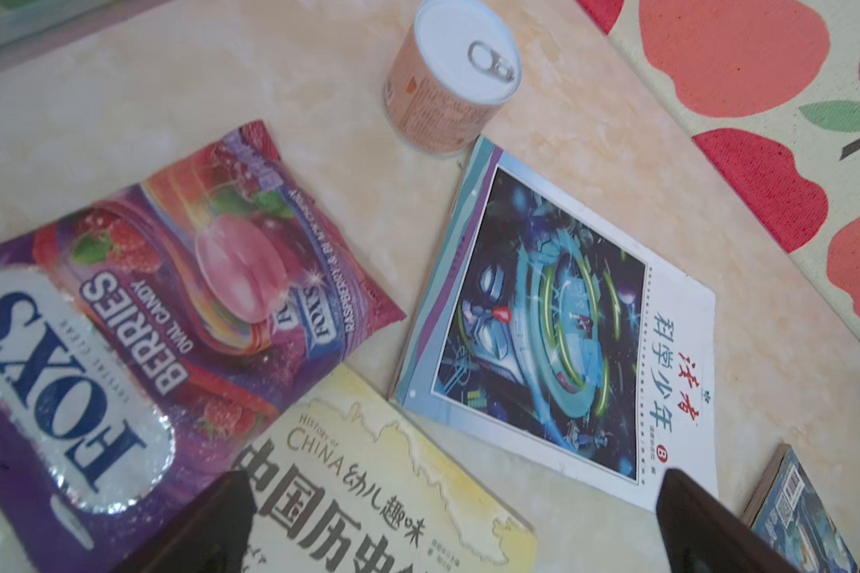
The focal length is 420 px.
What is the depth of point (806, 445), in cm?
38.9
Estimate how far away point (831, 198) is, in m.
0.460
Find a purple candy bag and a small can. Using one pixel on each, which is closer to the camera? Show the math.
Purple candy bag: pixel (108, 323), depth ≈ 16.9 cm
Small can: pixel (453, 69), depth ≈ 25.1 cm
Compare the depths: 16.9 < 25.1
Closer: purple candy bag
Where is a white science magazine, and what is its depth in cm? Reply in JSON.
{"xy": [550, 323], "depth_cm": 29.5}
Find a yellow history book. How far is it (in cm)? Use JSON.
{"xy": [381, 517], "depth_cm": 21.4}
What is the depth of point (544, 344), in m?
0.286
